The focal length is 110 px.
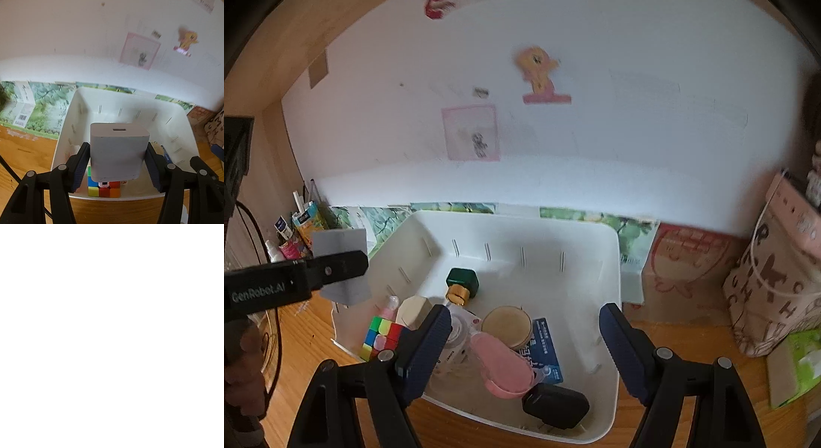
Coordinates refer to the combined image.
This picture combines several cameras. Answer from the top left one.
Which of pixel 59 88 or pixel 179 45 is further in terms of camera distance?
pixel 59 88

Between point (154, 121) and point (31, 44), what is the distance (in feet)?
1.38

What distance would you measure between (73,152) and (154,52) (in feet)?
0.92

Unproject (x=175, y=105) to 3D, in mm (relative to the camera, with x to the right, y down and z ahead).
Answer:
(190, -20, 305)

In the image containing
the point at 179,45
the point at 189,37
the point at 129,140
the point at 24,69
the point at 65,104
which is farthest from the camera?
the point at 65,104

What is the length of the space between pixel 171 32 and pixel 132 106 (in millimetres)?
221

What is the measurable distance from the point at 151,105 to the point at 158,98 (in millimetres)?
29

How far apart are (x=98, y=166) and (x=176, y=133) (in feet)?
0.98

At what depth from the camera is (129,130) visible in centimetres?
10.2

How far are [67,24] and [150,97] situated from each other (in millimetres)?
269

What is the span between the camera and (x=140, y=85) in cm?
27.2

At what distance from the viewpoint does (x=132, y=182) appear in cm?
20.8

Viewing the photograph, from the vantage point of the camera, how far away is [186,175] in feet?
0.20

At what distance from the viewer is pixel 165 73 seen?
0.24m

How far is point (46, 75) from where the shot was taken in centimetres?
24.7

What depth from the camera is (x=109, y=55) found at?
216 millimetres

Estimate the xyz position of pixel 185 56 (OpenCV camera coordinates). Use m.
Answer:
(0.165, -0.129, 0.196)

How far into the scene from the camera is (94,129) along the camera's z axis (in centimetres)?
9.9

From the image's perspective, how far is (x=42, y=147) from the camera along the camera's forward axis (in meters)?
0.24

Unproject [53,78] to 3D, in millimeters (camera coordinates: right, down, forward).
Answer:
(-151, -85, 256)

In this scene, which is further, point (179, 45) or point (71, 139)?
point (71, 139)

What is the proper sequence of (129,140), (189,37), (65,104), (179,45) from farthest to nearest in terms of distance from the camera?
(65,104)
(179,45)
(189,37)
(129,140)

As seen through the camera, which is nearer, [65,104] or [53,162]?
[53,162]
